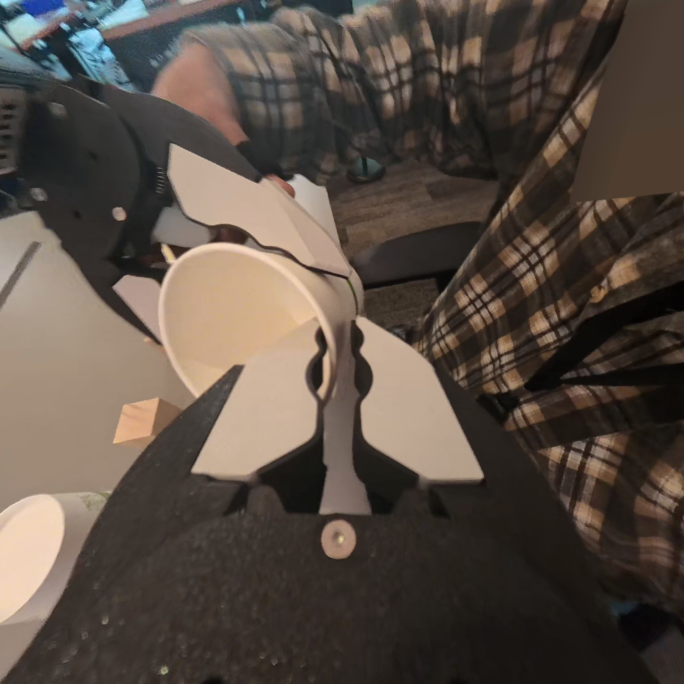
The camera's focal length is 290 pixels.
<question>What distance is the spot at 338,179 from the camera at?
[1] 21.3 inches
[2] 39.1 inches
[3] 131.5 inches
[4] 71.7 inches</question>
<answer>4</answer>
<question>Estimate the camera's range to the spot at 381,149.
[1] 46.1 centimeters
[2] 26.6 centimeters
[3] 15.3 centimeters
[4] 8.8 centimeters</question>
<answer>2</answer>
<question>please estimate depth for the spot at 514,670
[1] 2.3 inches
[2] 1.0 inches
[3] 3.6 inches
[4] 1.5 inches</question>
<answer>4</answer>
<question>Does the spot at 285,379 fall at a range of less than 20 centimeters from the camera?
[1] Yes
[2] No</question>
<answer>1</answer>
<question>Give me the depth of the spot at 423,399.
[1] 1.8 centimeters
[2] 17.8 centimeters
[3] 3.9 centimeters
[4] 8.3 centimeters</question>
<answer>4</answer>
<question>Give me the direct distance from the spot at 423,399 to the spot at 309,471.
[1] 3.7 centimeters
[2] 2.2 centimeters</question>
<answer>1</answer>
